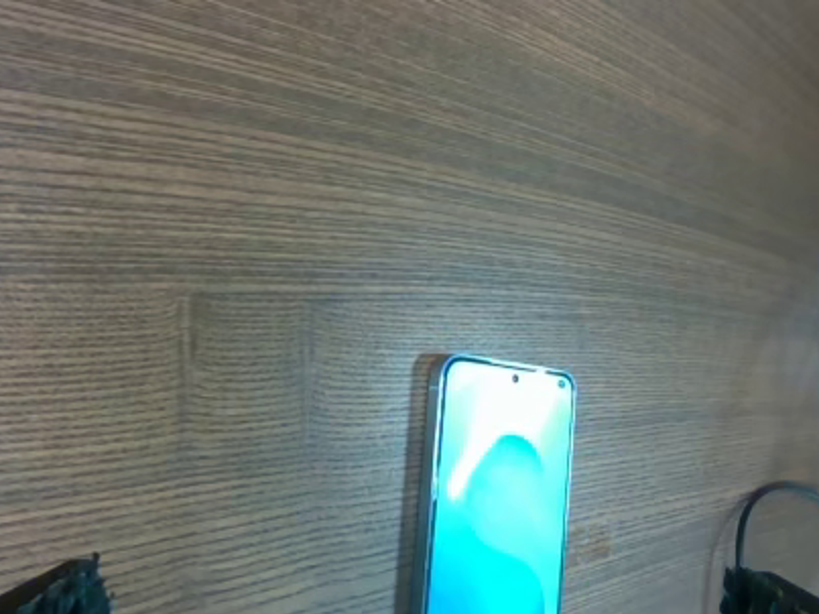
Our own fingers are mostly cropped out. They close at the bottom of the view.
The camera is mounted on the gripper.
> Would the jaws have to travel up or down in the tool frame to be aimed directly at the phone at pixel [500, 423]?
Move the gripper down.
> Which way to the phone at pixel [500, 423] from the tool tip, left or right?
Right!
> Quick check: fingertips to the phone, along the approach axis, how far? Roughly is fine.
The phone: 13 centimetres.
